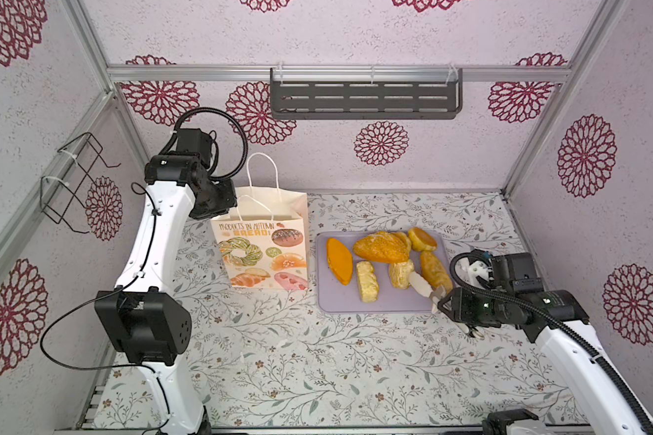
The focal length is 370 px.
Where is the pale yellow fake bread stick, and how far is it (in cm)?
(369, 281), 95.8 cm
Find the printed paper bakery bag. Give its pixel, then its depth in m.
(264, 245), 0.872 m
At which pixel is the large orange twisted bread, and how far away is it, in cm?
(383, 246), 97.5 cm
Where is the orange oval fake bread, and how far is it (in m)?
(340, 260), 1.018 m
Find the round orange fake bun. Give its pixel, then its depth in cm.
(421, 241), 103.9 cm
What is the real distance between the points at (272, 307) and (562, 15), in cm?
99.4
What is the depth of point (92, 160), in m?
0.850
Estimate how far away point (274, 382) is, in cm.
85.1
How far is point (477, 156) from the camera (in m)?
1.178
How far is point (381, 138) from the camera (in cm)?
113.8
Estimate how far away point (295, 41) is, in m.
0.902
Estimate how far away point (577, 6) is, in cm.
84.6
